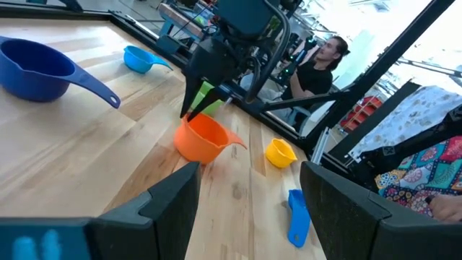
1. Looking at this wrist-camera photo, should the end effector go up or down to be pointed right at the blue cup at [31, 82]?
up
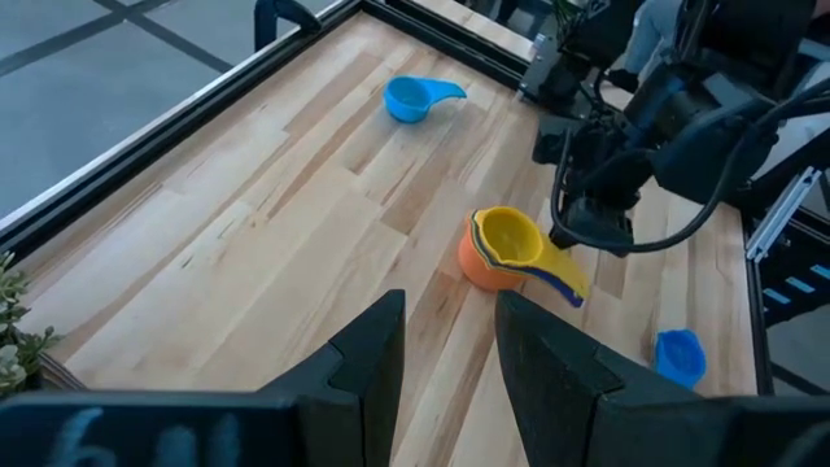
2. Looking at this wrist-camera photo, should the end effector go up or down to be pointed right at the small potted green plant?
down
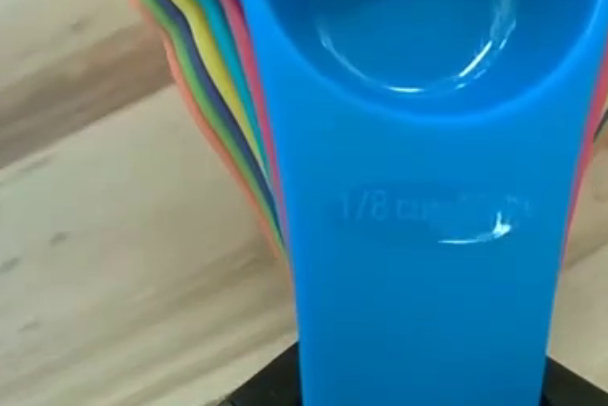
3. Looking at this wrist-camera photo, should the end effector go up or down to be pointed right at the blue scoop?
up
